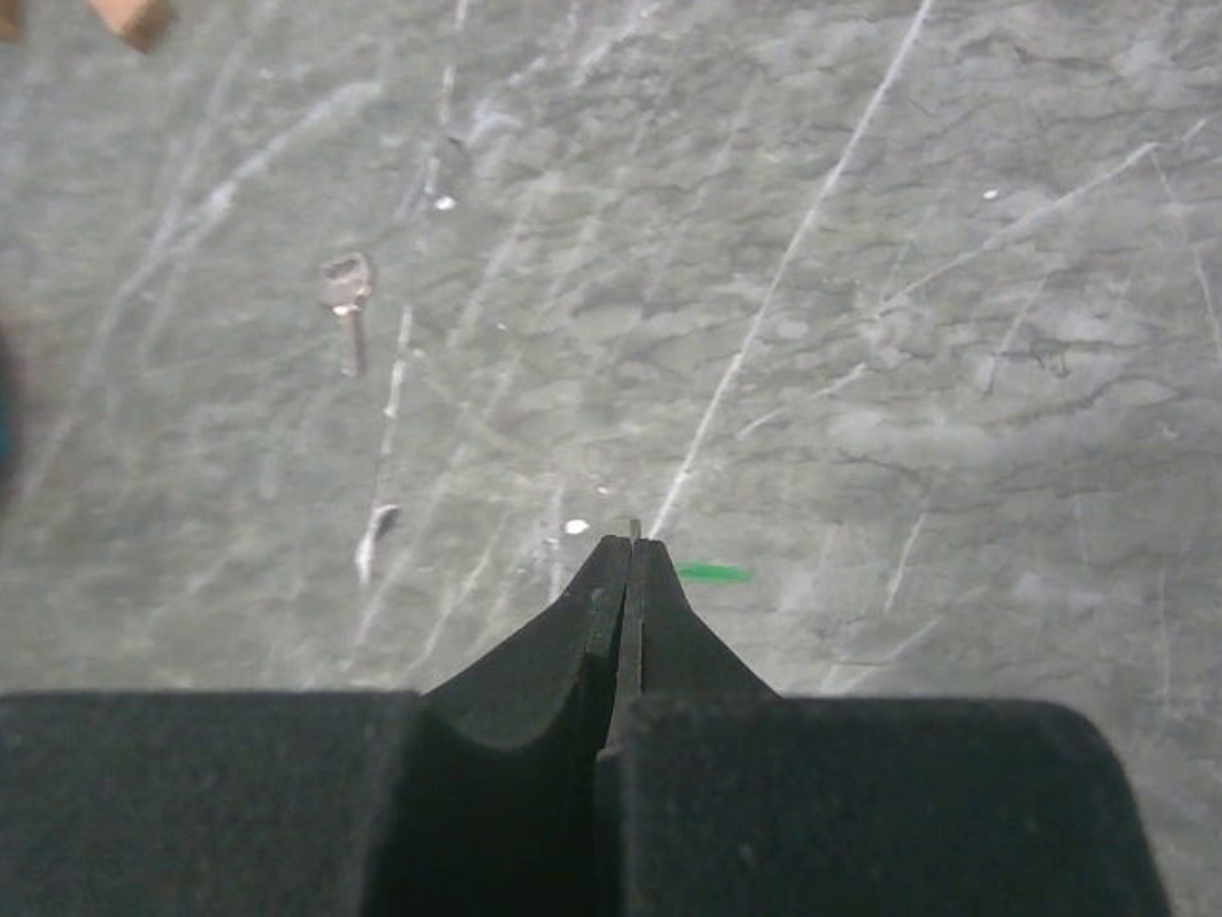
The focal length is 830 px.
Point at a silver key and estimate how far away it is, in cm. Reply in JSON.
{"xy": [346, 272], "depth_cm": 33.8}
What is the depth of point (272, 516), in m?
0.33
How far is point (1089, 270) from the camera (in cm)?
24.5
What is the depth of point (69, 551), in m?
0.37
